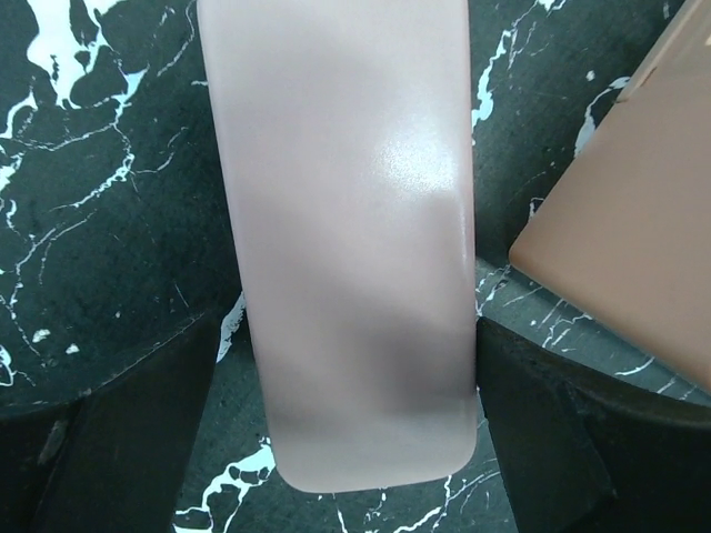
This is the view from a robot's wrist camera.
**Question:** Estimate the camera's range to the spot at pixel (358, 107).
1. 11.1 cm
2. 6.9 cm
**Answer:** 1

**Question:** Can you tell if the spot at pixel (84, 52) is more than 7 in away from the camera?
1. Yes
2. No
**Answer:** 2

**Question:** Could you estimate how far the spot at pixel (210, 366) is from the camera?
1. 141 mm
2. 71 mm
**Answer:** 1

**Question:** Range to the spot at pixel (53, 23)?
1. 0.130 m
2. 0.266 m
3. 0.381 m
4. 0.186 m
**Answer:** 1

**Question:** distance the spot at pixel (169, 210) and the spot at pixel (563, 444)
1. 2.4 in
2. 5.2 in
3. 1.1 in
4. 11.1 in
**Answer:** 2

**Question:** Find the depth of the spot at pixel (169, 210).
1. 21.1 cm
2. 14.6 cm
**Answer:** 2

